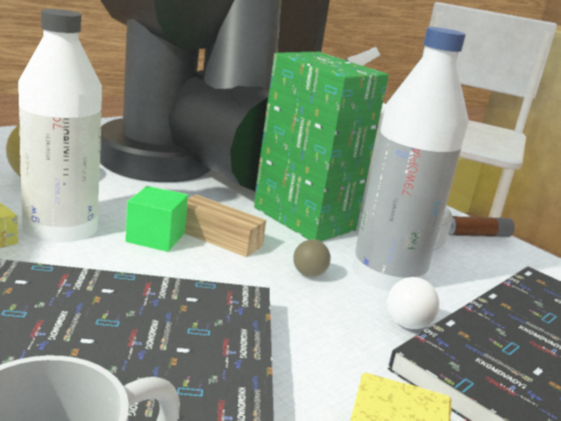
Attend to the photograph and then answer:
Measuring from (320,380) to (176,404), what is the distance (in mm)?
137

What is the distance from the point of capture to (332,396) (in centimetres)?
41.9

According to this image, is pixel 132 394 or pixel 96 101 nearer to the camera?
pixel 132 394

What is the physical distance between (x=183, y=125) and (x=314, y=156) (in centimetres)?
16.3

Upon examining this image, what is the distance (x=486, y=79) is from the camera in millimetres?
2324

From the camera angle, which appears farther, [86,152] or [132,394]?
[86,152]

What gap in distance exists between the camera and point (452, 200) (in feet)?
8.769

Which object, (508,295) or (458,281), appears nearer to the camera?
(508,295)

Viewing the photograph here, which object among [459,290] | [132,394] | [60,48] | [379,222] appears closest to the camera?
[132,394]

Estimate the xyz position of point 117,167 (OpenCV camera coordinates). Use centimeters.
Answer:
(-17.7, -4.7, 69.8)

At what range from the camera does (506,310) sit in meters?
0.518

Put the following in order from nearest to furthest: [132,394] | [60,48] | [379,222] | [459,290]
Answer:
1. [132,394]
2. [60,48]
3. [379,222]
4. [459,290]

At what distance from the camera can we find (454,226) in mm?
674

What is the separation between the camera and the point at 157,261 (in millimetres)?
546

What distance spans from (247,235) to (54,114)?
0.615 ft

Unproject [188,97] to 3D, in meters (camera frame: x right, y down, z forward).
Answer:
(-0.097, -0.119, 0.682)

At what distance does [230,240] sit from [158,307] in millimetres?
142

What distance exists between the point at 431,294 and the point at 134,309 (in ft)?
0.723

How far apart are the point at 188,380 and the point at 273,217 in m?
0.292

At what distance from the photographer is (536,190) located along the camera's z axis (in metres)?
2.559

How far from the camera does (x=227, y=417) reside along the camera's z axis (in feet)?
1.174

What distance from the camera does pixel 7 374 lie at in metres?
0.290

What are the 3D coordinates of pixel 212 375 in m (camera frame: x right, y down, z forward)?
(-0.041, 0.100, 0.389)
